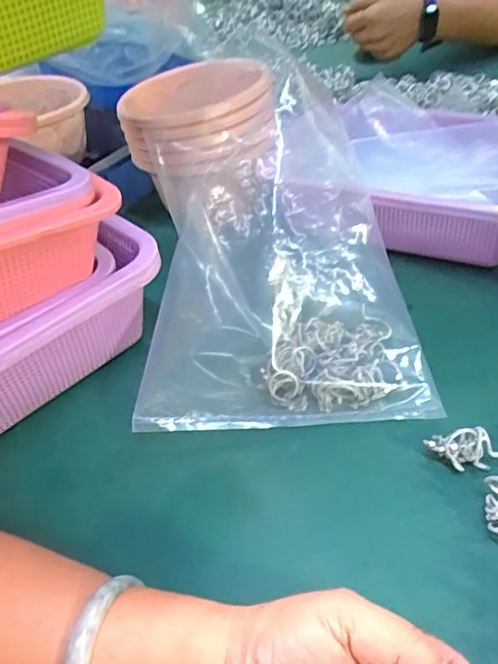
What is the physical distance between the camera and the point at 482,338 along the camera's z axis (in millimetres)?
426

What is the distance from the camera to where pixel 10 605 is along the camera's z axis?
234mm

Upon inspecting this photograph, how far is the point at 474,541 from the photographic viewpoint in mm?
303

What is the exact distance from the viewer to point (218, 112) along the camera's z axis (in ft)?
1.54

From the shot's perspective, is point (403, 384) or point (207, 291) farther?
point (207, 291)

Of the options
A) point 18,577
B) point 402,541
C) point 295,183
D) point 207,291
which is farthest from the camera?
point 295,183

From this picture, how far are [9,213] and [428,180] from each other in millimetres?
390

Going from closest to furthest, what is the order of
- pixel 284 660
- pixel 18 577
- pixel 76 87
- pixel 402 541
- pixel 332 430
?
pixel 284 660 < pixel 18 577 < pixel 402 541 < pixel 332 430 < pixel 76 87

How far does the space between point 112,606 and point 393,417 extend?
0.732 feet

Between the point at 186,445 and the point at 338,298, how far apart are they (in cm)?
17.6

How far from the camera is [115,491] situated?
0.35 meters

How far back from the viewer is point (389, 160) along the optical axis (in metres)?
0.56

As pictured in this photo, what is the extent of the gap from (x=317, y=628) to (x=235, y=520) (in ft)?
0.44

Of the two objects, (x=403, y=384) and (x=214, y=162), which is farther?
(x=214, y=162)

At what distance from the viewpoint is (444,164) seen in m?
0.54

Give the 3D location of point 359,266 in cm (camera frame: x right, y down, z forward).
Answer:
(9.3, -5.5, 44.3)

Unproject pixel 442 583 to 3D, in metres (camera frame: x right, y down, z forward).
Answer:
(0.109, 0.141, 0.288)

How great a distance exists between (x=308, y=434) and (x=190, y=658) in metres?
0.18

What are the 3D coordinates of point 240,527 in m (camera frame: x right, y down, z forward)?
(-0.005, 0.122, 0.327)

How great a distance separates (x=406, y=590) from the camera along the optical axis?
0.949 feet

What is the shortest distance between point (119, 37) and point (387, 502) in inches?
33.71

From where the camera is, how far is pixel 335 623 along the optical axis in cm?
20.0

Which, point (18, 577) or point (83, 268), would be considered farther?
point (83, 268)
